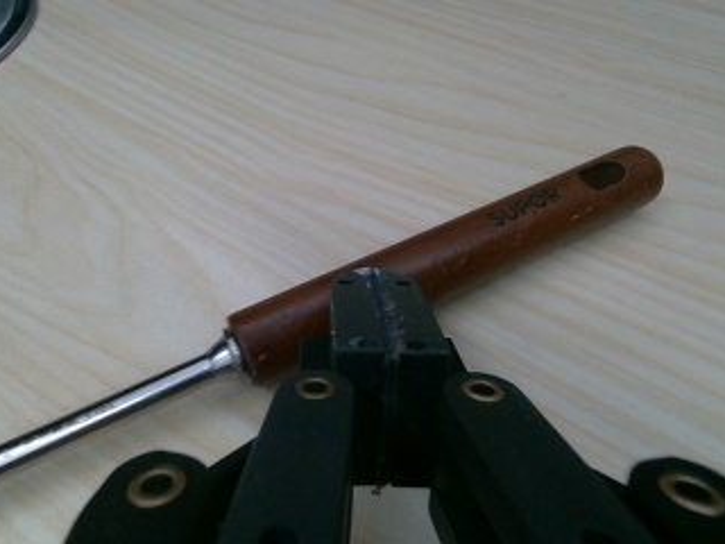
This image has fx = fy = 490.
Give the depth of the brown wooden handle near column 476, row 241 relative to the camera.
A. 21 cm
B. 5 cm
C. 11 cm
C.
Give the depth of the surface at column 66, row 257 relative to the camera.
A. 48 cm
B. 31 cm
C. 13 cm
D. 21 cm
C.
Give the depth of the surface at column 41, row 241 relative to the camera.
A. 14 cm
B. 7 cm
A.
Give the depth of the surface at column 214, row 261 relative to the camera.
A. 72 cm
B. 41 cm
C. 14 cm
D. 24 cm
C.
